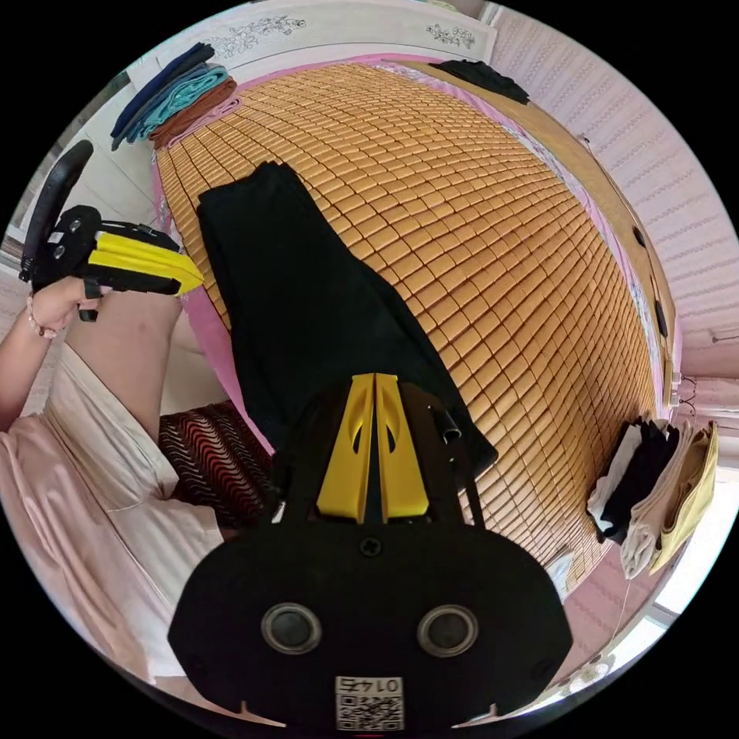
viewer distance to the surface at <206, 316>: 256 mm
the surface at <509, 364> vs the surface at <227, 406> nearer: the surface at <509, 364>
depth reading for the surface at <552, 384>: 281 mm
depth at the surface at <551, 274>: 304 mm
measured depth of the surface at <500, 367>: 275 mm
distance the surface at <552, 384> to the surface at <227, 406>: 826 mm
